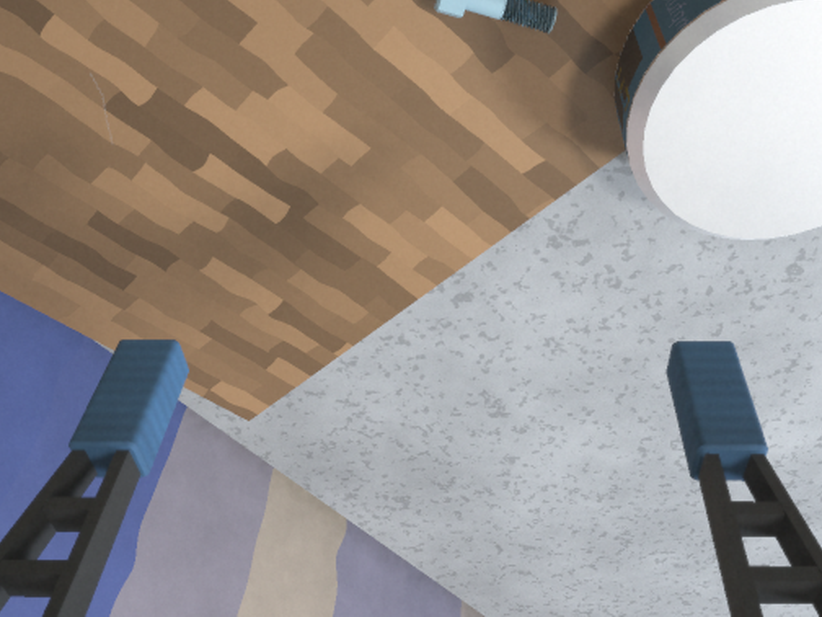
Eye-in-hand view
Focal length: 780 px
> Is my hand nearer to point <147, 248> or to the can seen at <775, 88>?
the can seen at <775, 88>
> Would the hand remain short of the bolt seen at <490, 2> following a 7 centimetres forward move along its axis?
yes
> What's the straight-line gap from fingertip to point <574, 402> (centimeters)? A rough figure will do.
roughly 24 centimetres
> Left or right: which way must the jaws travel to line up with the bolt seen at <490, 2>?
right
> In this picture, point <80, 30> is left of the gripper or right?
left
